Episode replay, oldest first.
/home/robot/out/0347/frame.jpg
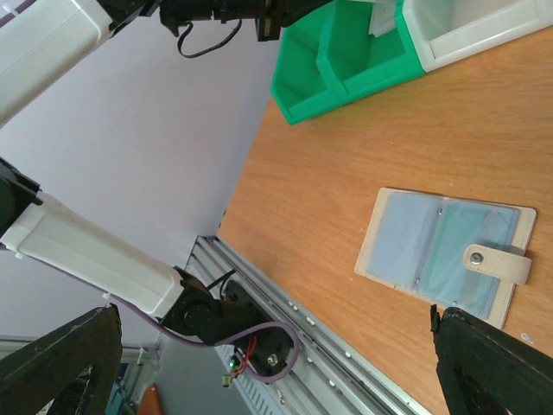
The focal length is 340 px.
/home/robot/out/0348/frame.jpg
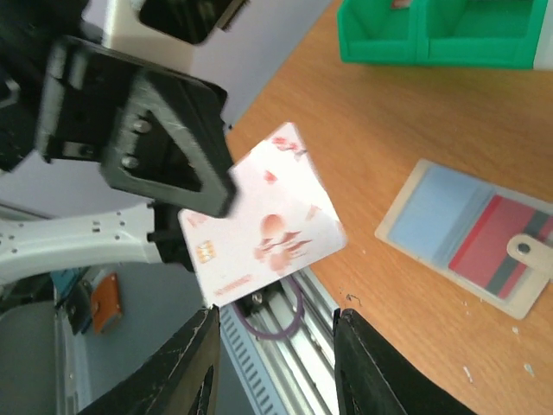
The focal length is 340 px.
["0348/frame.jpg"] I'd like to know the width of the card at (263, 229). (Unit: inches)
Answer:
I'd say 2.1in.
